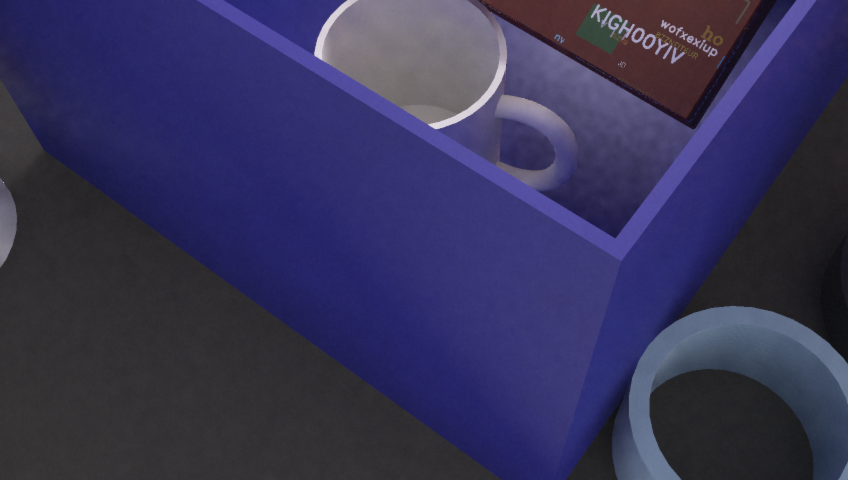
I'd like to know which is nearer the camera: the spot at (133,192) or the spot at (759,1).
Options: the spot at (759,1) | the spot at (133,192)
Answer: the spot at (759,1)
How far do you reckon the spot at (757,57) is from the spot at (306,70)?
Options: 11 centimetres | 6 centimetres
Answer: 11 centimetres
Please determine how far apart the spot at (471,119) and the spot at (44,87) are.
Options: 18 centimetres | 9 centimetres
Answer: 18 centimetres
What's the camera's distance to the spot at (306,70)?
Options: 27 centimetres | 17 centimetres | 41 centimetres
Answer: 27 centimetres
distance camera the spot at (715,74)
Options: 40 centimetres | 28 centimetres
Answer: 40 centimetres
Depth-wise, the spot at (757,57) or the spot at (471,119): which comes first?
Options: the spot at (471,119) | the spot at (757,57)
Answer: the spot at (757,57)
